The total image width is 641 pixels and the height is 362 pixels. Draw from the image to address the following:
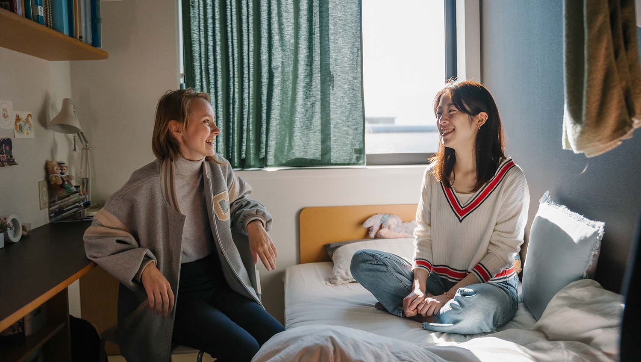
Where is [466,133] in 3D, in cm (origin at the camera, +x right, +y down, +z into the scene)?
(57, -19, 174)

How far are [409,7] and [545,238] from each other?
1.72 meters

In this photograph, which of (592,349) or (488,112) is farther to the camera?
(488,112)

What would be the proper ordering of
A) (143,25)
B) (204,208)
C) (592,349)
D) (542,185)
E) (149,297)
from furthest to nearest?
1. (143,25)
2. (542,185)
3. (204,208)
4. (149,297)
5. (592,349)

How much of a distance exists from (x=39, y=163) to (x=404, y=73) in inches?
79.7

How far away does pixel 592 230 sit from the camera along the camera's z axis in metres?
1.45

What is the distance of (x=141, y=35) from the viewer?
7.85 ft

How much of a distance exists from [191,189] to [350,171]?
114 centimetres

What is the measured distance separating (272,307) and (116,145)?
127 centimetres

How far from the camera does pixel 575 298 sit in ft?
4.33

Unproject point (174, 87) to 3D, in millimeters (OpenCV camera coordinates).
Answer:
(-808, -517, 2441)

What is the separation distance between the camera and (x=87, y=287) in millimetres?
2135

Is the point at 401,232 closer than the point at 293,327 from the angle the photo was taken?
No

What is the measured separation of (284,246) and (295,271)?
24 cm

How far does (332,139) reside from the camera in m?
2.63

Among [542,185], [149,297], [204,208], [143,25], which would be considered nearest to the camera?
[149,297]

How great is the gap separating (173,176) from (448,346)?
1.03 meters

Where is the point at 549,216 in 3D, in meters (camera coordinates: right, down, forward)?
(0.87, 0.14, 1.68)

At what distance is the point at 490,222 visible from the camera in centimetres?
168

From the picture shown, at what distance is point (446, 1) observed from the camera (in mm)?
2748

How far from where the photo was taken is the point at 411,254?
2252 mm

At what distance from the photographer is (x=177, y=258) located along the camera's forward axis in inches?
58.1

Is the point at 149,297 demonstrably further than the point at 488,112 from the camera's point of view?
No
